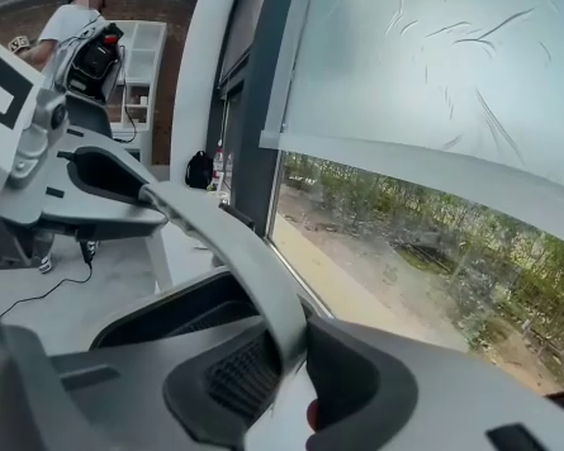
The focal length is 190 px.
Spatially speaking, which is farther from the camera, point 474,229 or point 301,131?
point 301,131

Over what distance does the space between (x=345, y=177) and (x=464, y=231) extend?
22.9cm

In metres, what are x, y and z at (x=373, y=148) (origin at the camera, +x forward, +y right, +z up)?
(0.267, 0.141, 0.121)

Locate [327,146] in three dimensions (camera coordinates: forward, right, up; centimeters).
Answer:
(36.0, 9.0, 16.0)

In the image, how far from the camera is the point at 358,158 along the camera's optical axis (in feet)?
0.97

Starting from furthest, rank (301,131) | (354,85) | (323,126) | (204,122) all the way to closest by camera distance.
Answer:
(204,122), (301,131), (323,126), (354,85)

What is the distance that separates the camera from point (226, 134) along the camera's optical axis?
1.21 meters

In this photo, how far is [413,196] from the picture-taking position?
238 mm

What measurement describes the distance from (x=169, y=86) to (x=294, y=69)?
2067mm

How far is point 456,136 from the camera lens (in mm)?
158

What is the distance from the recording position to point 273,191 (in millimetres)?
609

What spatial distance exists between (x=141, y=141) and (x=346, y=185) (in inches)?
73.92

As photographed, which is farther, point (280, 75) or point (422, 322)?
point (280, 75)

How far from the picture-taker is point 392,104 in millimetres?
227

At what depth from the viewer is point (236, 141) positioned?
0.54 metres

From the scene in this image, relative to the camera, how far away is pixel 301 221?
0.51 m

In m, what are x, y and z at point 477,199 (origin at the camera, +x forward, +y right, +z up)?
(0.147, 0.210, 0.028)

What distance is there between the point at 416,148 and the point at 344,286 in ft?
0.95

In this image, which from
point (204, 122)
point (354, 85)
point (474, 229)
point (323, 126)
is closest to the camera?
point (474, 229)

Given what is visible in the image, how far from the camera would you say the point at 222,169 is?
1.19 meters

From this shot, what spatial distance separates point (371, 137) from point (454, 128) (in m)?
0.13

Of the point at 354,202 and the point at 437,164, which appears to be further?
the point at 354,202

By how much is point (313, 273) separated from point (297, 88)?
19.40 inches
